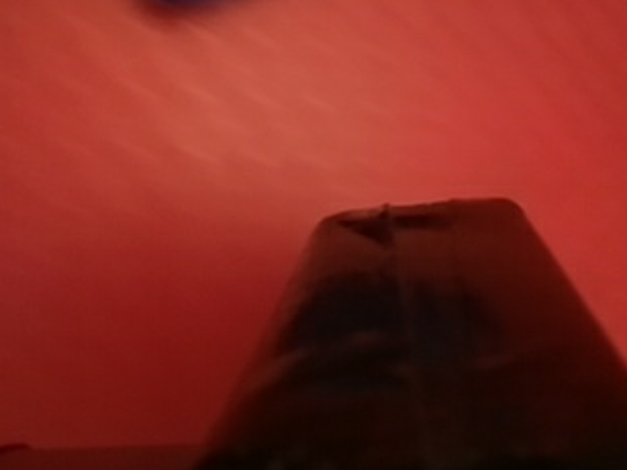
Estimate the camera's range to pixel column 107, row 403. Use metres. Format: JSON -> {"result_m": 0.143}
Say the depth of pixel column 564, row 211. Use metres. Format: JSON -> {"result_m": 0.150}
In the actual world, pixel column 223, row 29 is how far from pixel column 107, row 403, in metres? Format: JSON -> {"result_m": 0.079}
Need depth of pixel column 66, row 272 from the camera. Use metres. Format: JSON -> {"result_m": 0.139}
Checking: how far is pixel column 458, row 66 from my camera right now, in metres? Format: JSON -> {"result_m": 0.144}
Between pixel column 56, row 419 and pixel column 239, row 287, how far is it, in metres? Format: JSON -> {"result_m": 0.045}
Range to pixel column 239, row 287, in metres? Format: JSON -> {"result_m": 0.144}
